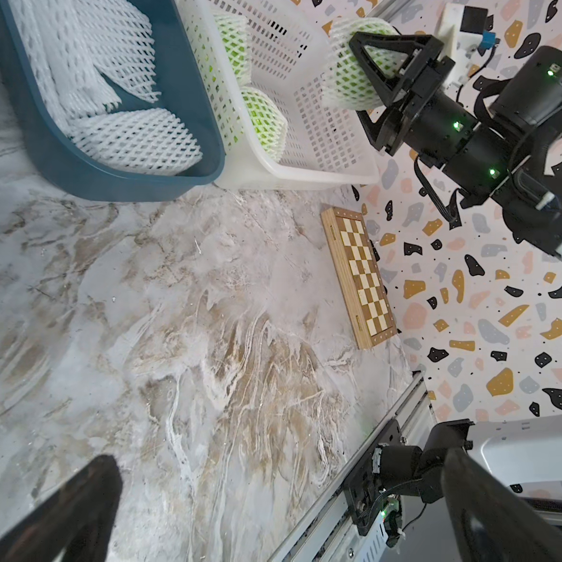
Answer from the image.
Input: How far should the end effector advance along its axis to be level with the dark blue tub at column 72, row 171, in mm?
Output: 176 millimetres.
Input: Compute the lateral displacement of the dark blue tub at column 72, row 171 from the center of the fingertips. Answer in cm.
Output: Left 14.9 centimetres.
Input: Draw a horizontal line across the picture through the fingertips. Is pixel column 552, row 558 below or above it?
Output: Below.
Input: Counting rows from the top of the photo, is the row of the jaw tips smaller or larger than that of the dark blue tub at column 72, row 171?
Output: Larger.
